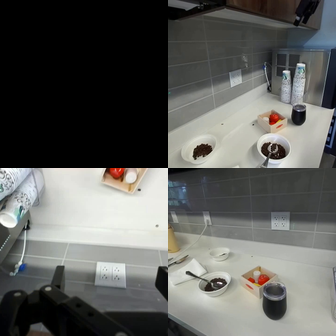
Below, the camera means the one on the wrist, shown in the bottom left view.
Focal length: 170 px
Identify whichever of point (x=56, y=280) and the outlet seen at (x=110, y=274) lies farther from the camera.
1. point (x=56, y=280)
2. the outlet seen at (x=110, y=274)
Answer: 2.
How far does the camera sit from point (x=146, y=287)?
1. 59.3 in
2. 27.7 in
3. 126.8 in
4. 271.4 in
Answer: 2.
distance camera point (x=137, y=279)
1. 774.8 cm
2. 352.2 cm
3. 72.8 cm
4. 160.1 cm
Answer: 3.
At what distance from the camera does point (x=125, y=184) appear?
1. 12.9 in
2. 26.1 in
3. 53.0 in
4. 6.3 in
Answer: 2.
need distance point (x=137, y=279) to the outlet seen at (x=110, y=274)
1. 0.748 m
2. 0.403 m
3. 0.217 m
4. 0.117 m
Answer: 4.
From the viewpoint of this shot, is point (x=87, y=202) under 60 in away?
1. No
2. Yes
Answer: 2.
